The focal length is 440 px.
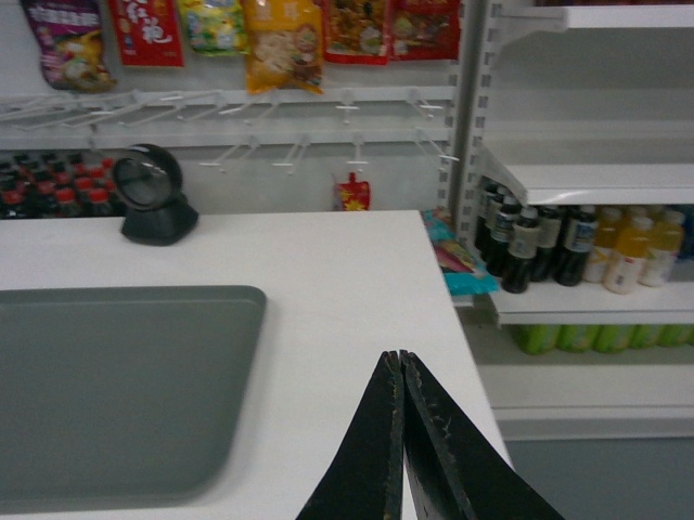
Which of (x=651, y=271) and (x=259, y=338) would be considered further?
(x=651, y=271)

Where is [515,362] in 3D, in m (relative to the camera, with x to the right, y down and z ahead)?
(0.450, 0.264, 1.235)

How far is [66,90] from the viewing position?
100.1 cm

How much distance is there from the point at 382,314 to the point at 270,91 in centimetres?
73.3

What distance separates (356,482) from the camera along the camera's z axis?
0.211 ft

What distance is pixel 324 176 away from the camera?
1159 mm

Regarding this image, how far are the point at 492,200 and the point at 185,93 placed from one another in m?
0.781

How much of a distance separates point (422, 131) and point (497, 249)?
348 mm

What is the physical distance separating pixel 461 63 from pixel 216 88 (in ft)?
1.903

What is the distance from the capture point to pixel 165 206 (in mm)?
630

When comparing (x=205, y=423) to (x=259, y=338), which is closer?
(x=205, y=423)

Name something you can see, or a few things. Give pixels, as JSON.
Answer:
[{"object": "silver tray", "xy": [110, 389]}, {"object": "shelf", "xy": [591, 179]}]

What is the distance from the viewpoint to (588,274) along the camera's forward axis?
1070 mm

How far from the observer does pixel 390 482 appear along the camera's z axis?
66mm

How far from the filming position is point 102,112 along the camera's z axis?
1.036m

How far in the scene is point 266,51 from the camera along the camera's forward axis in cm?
95.1

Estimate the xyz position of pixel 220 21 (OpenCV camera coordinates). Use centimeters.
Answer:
(-28.2, -51.9, 91.4)
